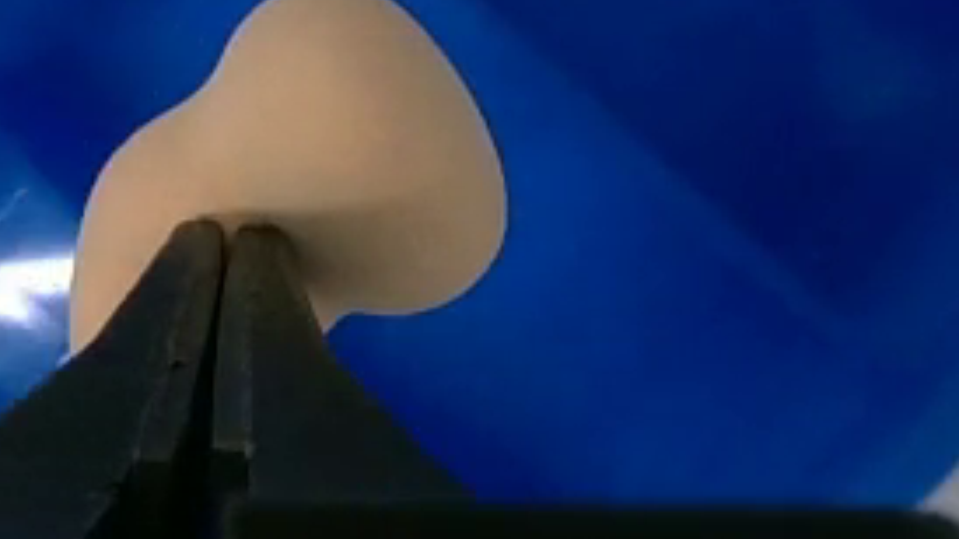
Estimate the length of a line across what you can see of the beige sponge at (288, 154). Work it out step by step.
True size ≈ 4.4 cm
Edges: (104, 173), (487, 135)
Size in pixels = √((487 - 104)² + (173 - 135)²) = 385 px
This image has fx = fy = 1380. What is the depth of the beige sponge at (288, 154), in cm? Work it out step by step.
Depth = focal length × true size / size in pixels = 1380 × 4.4 / 385 = 15.8 cm
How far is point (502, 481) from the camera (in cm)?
31.7
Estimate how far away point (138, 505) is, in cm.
7.6
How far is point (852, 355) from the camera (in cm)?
26.9
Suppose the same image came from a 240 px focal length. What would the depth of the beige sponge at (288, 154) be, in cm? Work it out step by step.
Depth = focal length × true size / size in pixels = 240 × 4.4 / 385 = 2.7 cm
